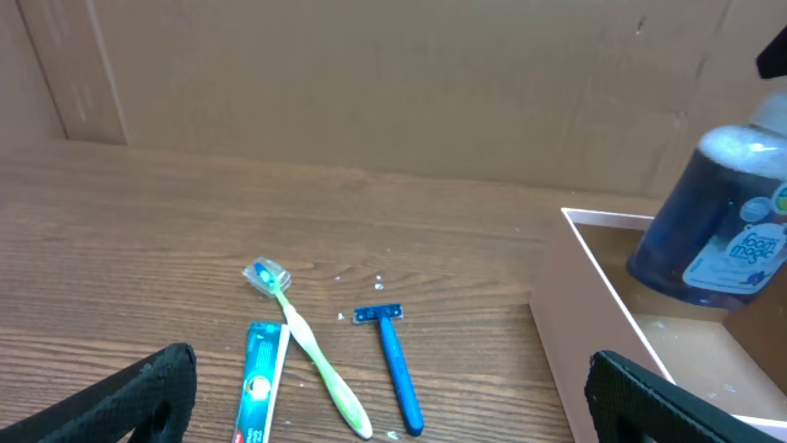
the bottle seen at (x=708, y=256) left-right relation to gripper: Right
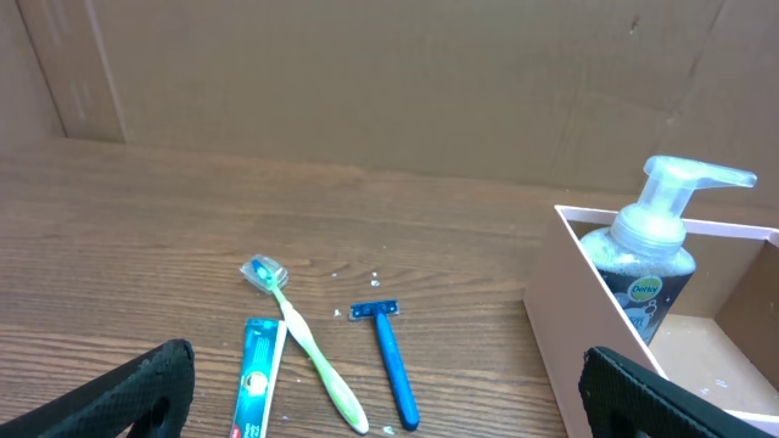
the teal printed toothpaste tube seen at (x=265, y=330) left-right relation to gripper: Left
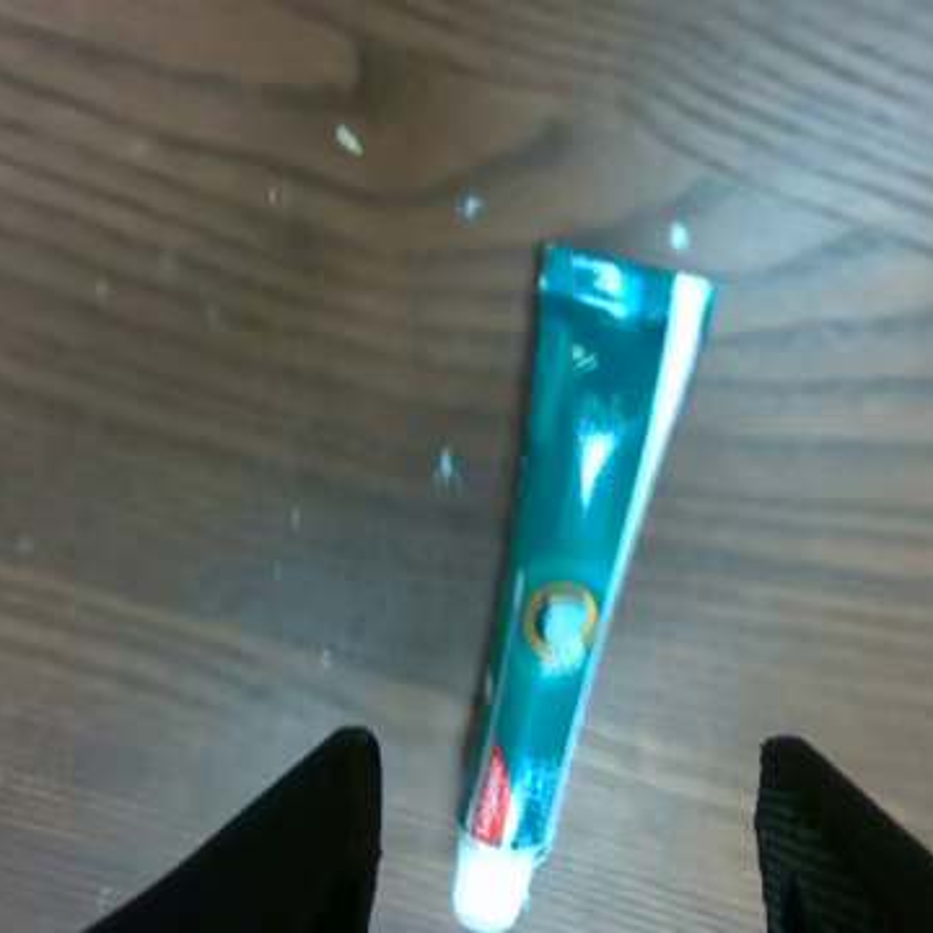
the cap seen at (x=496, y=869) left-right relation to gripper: Left
